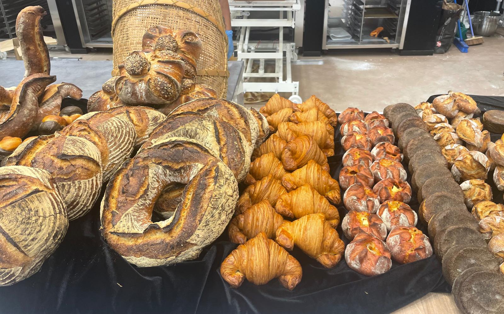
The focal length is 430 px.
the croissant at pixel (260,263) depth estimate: 31 in.
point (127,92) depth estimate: 41 in.
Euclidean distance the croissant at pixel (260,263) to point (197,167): 8 in.
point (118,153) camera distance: 37 in.
